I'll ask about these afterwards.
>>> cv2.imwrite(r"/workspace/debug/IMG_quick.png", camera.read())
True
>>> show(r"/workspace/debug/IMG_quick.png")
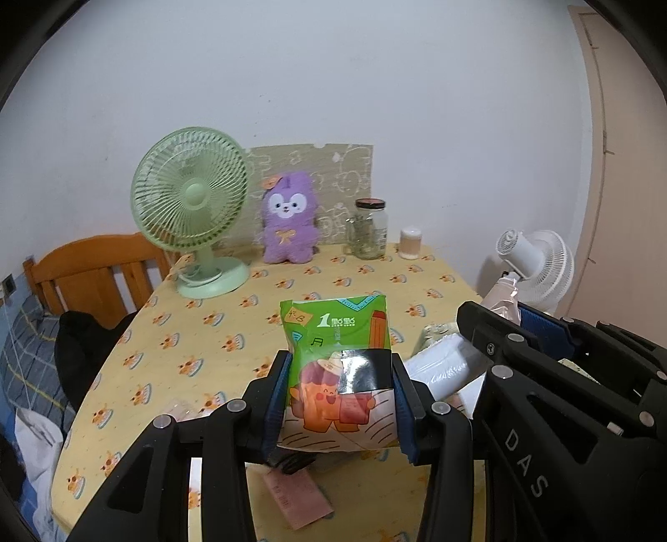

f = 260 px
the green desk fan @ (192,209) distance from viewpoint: 14in.
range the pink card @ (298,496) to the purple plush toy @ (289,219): 21in.
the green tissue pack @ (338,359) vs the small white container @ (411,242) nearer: The green tissue pack.
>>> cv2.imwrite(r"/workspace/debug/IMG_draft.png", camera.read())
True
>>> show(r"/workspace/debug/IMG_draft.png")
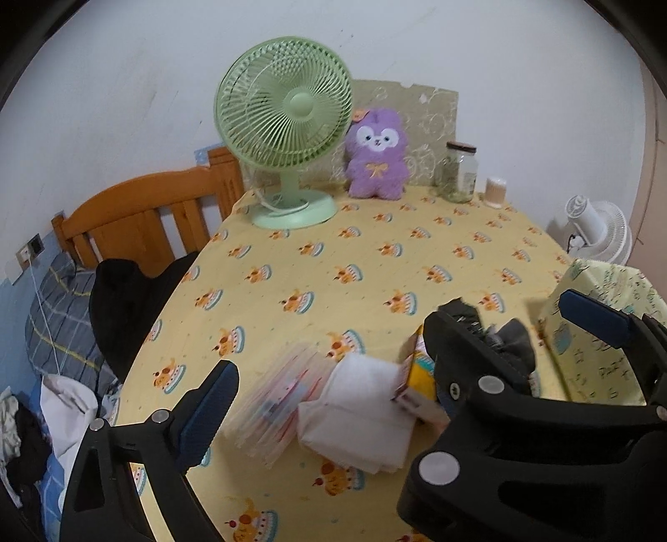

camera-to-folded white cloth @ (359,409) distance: 6in.
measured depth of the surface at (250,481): 5in.
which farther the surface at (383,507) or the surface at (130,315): The surface at (130,315).
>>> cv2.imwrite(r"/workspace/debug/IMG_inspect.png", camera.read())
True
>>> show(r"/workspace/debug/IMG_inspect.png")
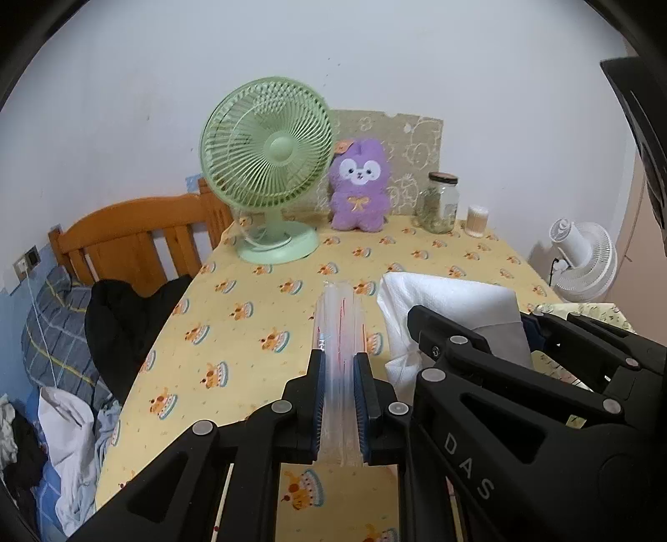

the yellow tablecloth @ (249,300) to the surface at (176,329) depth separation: 2in.
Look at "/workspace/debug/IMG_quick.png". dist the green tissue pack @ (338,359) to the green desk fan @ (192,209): 15in.
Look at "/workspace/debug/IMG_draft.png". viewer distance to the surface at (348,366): 8in.
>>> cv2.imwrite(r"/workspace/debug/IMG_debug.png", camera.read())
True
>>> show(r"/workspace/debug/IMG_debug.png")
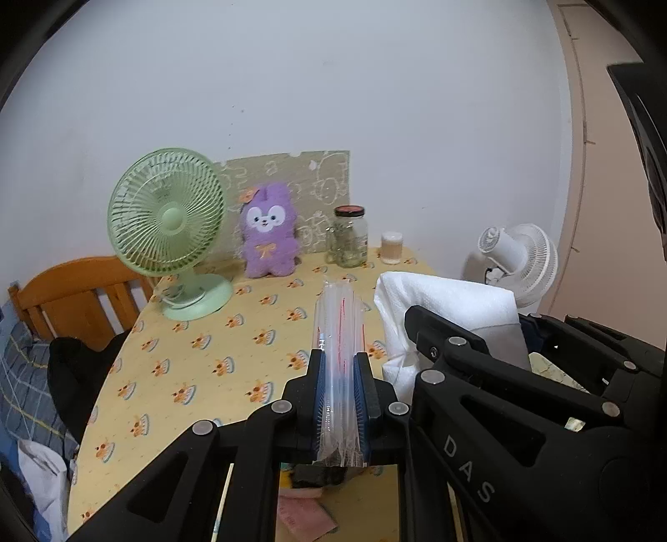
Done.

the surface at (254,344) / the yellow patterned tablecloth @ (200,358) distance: 4in.
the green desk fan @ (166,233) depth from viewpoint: 13in.
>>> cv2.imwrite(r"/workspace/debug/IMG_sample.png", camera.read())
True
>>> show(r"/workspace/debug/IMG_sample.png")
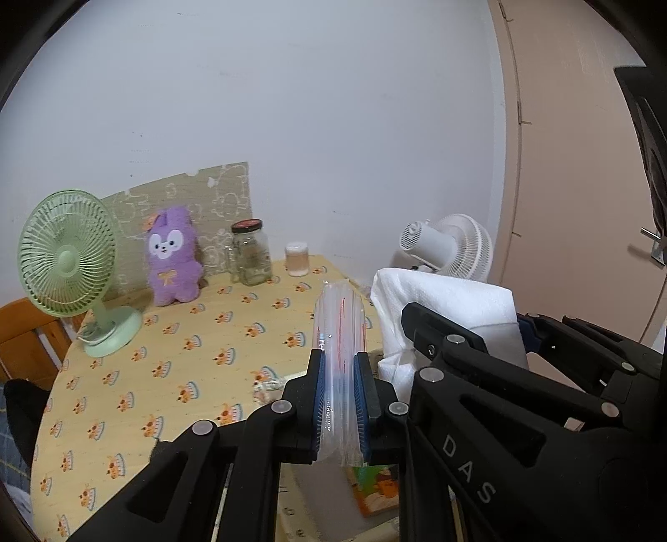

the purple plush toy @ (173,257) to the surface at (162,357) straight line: 9in.
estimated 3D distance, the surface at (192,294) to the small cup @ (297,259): 10in.
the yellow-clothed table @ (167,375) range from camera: 13in.
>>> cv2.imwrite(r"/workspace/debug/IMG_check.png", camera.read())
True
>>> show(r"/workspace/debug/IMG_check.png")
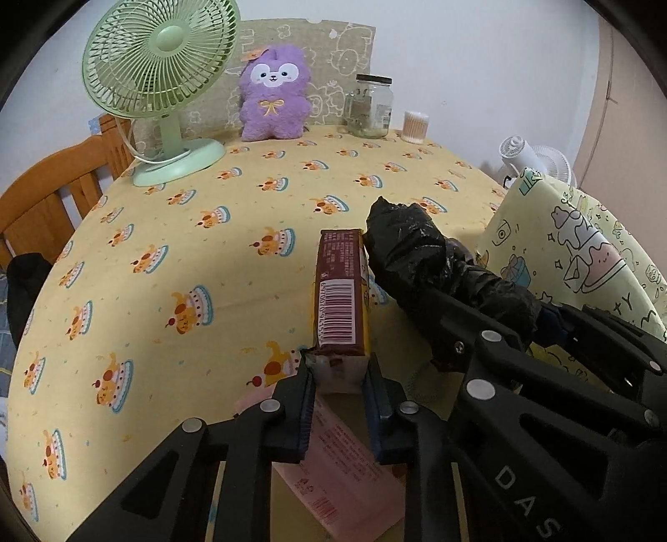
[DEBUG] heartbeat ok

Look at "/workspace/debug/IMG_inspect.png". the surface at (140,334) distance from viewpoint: 24in.
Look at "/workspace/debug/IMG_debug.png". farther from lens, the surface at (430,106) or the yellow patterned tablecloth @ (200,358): The surface at (430,106).
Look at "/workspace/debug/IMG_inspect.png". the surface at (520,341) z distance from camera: 4in.
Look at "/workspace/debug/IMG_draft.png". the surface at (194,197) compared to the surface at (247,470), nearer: The surface at (247,470).
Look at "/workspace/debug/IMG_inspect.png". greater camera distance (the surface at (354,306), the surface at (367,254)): The surface at (367,254).
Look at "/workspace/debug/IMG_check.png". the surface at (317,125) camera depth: 20in.
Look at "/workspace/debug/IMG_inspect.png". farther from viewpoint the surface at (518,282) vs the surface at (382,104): The surface at (382,104).
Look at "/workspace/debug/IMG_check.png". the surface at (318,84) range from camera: 17in.
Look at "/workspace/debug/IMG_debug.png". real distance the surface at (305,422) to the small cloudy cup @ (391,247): 23in.
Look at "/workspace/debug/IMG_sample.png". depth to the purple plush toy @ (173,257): 19in.
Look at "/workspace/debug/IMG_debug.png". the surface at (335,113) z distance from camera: 21in.
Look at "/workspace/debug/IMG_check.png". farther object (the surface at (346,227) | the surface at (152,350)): The surface at (346,227).
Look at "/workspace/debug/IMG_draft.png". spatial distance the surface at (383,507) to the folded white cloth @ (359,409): 3in.
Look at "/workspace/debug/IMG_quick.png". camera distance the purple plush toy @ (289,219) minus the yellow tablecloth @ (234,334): 7in.
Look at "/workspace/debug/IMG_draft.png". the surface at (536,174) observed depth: 22in.
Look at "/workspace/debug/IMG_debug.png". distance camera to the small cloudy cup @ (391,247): 24in.
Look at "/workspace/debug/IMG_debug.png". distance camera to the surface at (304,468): 7in.
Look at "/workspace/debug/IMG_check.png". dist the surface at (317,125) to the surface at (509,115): 25in.
